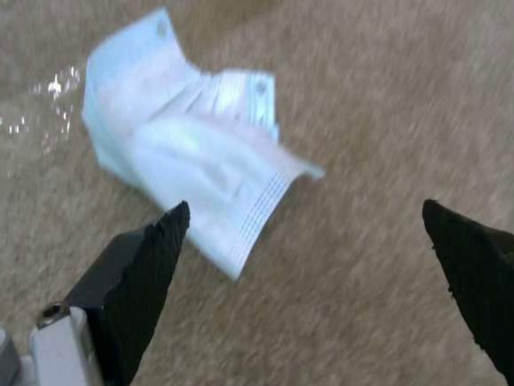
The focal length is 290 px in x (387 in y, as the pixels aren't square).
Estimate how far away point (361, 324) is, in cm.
14.7
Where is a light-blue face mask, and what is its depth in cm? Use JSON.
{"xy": [182, 132], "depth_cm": 14.5}
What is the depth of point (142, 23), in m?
0.17
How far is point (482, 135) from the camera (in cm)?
21.6
